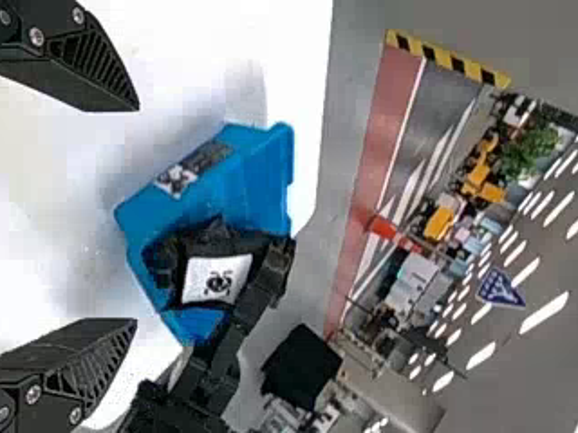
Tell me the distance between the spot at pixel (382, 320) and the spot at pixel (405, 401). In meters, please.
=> 1.91
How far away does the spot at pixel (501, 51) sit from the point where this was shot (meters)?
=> 2.14
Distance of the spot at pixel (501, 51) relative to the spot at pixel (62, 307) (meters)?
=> 2.43
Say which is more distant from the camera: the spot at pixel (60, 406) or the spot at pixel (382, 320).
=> spot at pixel (382, 320)
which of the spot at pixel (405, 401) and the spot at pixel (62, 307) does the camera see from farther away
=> spot at pixel (405, 401)
